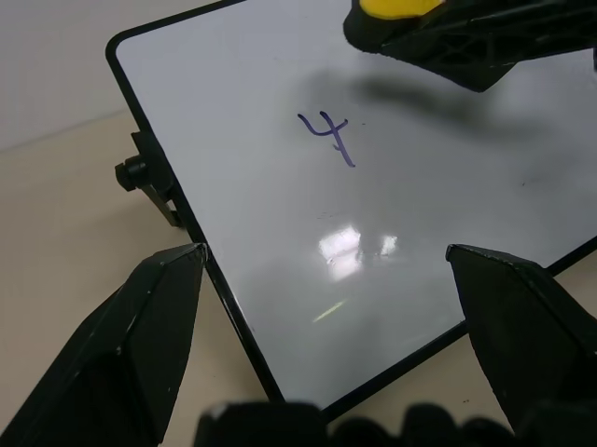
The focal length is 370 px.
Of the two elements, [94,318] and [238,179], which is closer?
[94,318]

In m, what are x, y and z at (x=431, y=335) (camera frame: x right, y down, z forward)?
(0.052, 0.042, 0.139)

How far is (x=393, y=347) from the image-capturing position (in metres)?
0.14

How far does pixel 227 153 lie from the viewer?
158 mm

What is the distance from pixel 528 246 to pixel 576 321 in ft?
0.34

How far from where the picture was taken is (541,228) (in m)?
0.16

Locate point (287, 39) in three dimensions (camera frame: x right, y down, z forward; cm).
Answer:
(-0.4, -9.3, 18.0)

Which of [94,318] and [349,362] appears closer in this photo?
[94,318]

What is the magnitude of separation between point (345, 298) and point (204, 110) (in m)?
0.10

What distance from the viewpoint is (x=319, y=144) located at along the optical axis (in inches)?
6.41

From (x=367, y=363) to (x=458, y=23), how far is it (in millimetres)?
124

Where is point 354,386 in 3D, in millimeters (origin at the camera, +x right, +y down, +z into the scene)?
(21, 58, 132)

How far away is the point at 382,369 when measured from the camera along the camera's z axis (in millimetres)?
135

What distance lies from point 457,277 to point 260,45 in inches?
5.61

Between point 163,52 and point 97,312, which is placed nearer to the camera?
point 97,312

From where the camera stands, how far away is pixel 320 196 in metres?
0.15

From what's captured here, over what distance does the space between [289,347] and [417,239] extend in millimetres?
68

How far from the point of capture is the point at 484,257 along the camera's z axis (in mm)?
87

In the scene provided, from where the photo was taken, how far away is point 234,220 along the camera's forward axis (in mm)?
148

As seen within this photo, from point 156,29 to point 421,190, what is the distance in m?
0.15

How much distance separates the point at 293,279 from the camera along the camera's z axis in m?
0.14
